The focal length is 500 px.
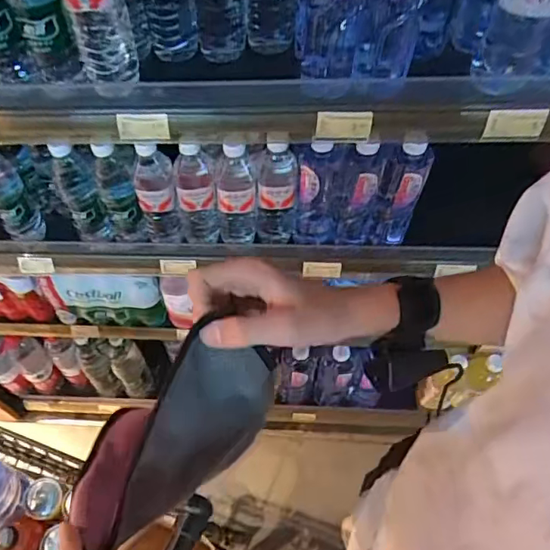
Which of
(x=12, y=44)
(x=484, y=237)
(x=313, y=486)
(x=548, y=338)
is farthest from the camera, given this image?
(x=313, y=486)

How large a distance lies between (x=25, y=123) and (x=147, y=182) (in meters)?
0.193

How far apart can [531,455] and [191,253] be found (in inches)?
26.01

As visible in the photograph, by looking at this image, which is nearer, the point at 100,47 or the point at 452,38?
the point at 100,47

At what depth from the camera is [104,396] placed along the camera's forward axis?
1.380m

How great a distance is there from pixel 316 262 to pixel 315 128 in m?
0.299

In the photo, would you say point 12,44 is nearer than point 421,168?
Yes

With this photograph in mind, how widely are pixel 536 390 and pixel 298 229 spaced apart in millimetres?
564

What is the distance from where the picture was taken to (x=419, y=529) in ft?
1.277

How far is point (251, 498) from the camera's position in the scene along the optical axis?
56.46 inches

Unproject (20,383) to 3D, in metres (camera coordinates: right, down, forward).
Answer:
(-0.716, 0.306, 1.336)

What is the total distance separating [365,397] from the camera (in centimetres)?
138.9

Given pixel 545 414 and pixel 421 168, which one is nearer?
pixel 545 414

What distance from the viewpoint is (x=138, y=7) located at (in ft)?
2.003

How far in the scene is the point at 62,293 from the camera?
1011mm

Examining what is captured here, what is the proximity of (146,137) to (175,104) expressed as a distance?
0.200ft

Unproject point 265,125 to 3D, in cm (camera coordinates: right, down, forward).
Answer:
(-1.4, -18.4, 63.7)

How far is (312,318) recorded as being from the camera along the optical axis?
0.374 m

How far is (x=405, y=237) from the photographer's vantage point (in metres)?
0.872

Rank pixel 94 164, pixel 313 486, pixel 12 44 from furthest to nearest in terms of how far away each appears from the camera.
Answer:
pixel 313 486 > pixel 94 164 > pixel 12 44

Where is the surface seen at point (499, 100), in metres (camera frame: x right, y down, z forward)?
(0.251, -0.197, 0.613)

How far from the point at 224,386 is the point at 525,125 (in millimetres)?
490

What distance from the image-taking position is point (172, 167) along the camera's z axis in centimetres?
78.4
